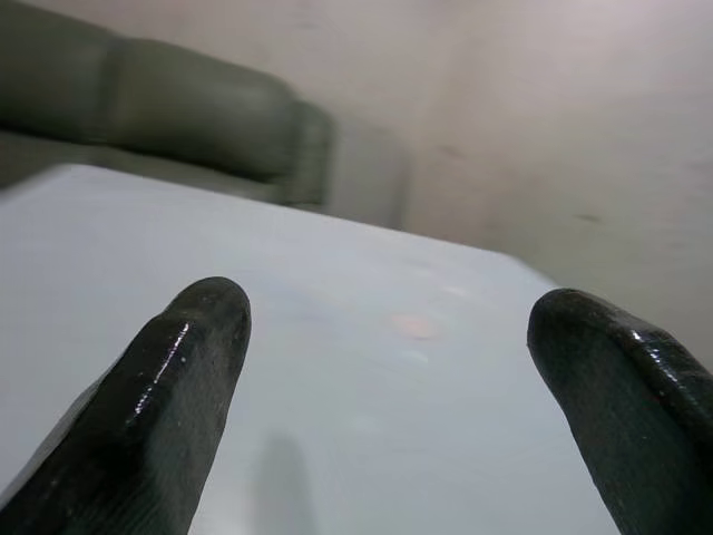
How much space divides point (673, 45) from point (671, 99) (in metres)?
0.105

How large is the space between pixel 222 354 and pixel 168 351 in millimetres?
17

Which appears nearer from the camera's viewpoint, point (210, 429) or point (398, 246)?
point (210, 429)

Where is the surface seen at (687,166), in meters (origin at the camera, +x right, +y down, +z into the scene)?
(0.570, -0.177, 0.799)

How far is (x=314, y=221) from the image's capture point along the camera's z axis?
0.667 meters

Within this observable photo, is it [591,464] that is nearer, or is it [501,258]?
[591,464]

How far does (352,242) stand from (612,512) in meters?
0.556

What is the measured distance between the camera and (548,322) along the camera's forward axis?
0.095 m

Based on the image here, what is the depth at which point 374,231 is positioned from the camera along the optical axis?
70.9cm

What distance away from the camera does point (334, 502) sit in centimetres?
19.5

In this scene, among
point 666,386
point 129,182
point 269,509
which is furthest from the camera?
point 129,182

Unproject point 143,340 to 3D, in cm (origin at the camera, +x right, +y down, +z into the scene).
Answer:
(-3.4, 1.1, 7.0)

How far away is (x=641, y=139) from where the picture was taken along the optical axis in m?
0.871

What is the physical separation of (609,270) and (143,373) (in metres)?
0.963

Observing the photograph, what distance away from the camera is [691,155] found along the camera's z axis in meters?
0.796

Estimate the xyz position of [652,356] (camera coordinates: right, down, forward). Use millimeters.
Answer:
(44, 13, 68)

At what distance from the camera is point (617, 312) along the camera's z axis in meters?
0.082

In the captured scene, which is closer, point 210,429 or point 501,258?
point 210,429

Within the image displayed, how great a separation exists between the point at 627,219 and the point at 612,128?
200 mm

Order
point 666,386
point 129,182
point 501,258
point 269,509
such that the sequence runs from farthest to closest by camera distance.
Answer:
point 501,258, point 129,182, point 269,509, point 666,386

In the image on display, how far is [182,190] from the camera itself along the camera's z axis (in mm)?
643

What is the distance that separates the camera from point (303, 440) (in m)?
0.226
